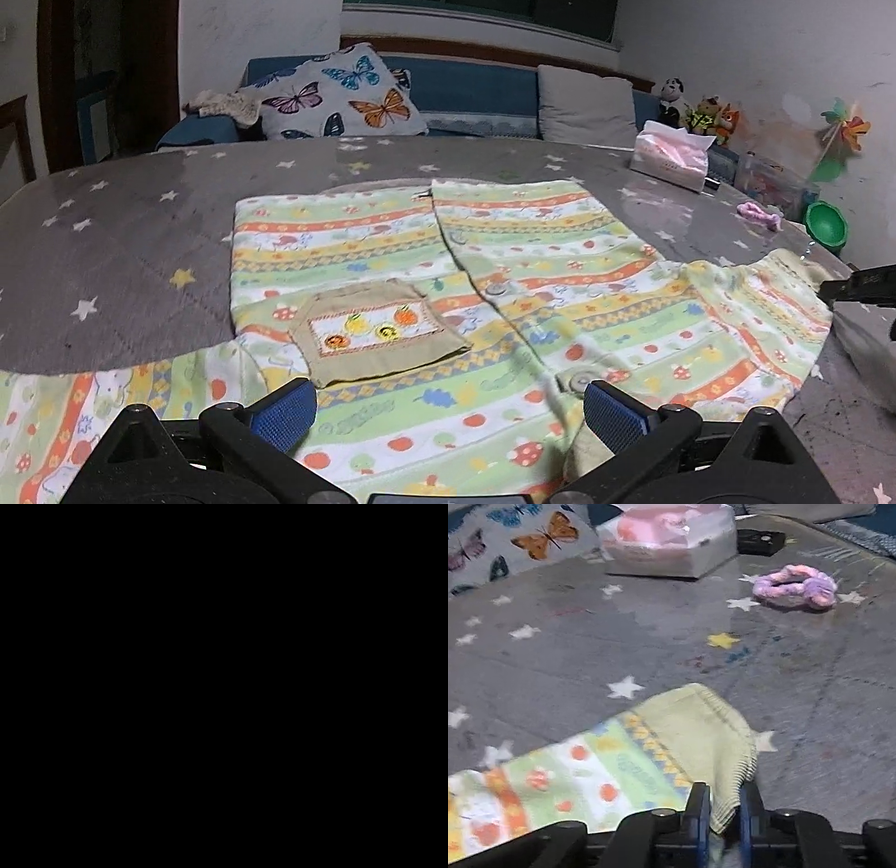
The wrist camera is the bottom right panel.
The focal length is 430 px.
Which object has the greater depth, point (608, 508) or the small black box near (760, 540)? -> Point (608, 508)
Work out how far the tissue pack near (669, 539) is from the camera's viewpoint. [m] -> 0.381m
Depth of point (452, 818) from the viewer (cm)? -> 18.8cm
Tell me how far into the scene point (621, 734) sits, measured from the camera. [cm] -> 21.2cm
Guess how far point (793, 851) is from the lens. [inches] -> 3.4in
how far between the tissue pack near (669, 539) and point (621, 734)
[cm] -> 23.3cm
